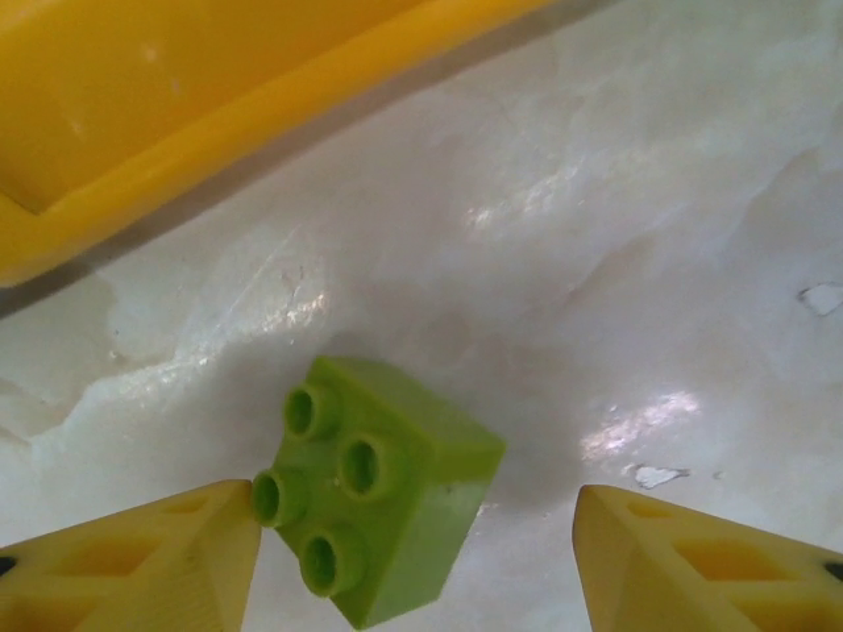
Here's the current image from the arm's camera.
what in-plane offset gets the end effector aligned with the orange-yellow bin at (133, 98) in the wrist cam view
That's 32 mm to the left and 69 mm up.
